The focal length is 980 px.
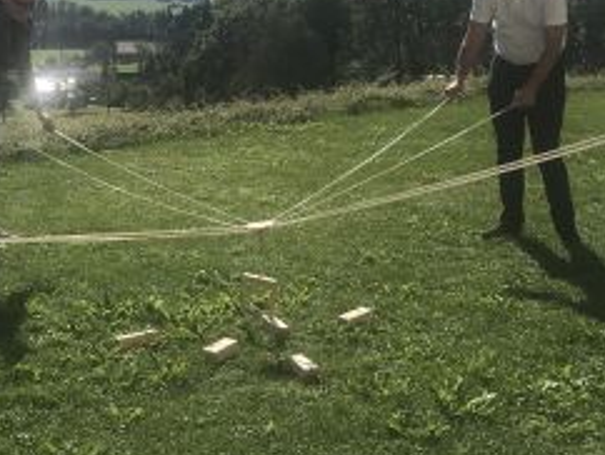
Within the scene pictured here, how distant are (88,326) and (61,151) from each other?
7.36 meters

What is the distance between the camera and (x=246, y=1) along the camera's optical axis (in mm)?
72782

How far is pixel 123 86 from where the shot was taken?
74.5 m

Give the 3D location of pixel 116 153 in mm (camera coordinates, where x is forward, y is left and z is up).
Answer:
(14999, 2905, 1149)

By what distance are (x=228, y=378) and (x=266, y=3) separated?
6813 centimetres

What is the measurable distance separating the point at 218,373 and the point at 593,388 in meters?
2.58

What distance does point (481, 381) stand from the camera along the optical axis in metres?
6.96

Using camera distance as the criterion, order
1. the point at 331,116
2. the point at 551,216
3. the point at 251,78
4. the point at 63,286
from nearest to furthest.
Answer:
the point at 63,286 < the point at 551,216 < the point at 331,116 < the point at 251,78

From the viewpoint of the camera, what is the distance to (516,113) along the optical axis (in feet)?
31.8

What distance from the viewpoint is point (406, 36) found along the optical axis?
70.2 m

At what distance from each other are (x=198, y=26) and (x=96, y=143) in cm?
6447

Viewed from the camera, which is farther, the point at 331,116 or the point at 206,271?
the point at 331,116

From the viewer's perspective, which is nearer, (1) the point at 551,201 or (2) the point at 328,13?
(1) the point at 551,201

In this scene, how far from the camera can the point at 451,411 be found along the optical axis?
6498 mm

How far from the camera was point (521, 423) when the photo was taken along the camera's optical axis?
6.39 meters

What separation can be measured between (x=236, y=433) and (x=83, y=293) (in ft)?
9.28

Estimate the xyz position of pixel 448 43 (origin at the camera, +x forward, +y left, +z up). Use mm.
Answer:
(68554, -10004, 12742)

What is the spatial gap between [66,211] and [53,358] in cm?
437

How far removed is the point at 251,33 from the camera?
71.2 metres

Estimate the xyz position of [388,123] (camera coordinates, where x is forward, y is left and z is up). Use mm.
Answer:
(16874, -1448, 1780)

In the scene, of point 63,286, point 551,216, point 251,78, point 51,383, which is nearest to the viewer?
point 51,383

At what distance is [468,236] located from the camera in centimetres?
1021

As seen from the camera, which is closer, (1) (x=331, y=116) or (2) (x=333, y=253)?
(2) (x=333, y=253)
